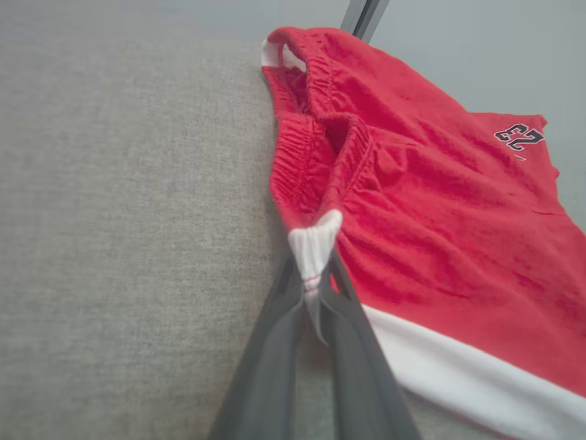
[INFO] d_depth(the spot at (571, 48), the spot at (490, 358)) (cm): 51
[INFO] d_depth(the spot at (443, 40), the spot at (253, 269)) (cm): 48
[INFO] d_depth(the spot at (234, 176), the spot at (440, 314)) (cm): 2
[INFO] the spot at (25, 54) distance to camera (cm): 16
